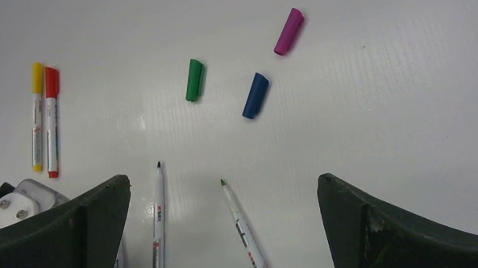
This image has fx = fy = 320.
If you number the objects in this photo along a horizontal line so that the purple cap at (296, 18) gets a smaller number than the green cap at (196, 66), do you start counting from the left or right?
right
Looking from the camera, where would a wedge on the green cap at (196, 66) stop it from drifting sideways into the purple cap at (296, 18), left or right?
right
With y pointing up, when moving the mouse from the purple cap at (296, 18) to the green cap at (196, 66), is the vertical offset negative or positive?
negative
